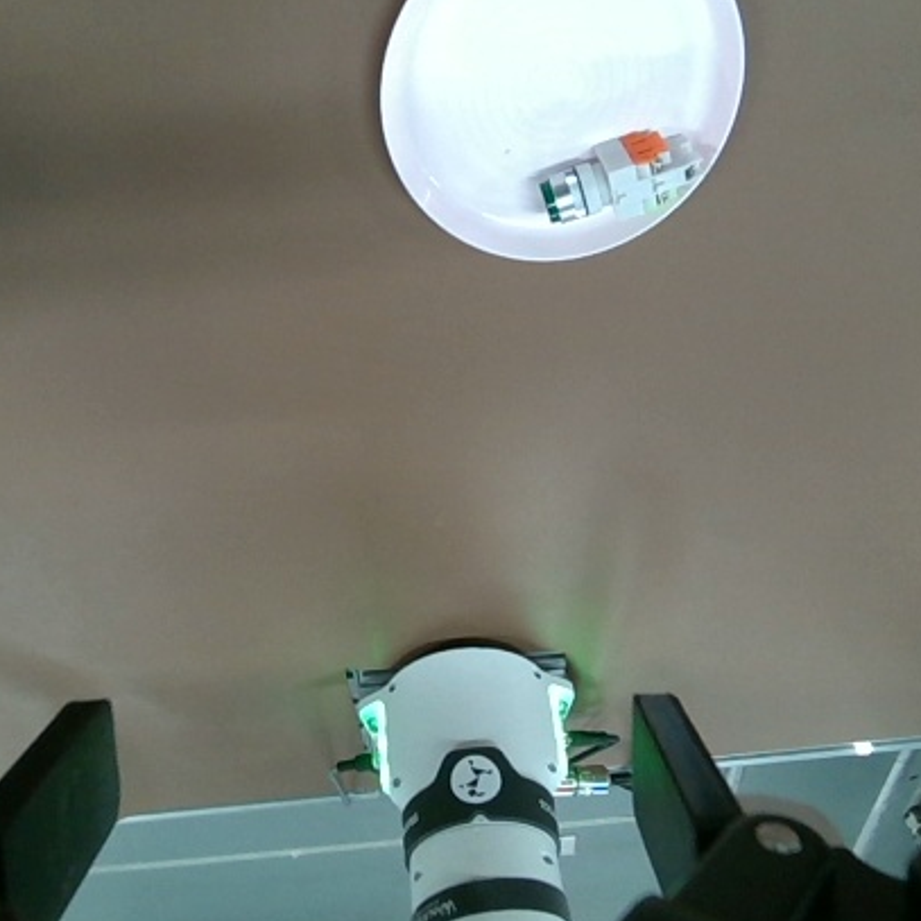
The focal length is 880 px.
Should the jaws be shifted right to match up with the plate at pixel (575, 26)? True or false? true
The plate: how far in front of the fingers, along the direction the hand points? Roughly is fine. 30 cm
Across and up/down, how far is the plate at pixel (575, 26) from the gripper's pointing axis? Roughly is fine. right by 9 cm / up by 21 cm
